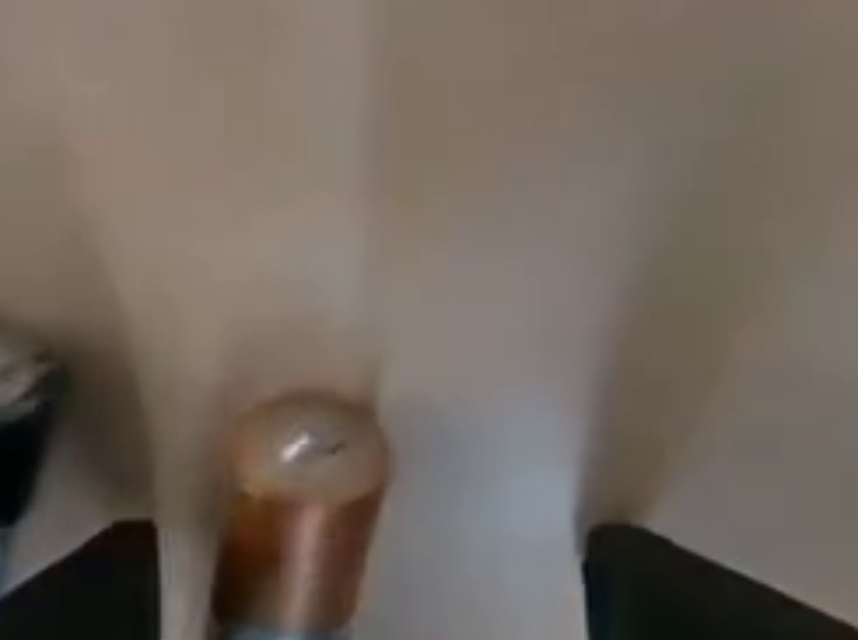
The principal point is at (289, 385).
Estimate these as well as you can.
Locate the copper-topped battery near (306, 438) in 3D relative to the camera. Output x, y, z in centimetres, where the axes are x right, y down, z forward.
(0.2, 0.5, 9.9)

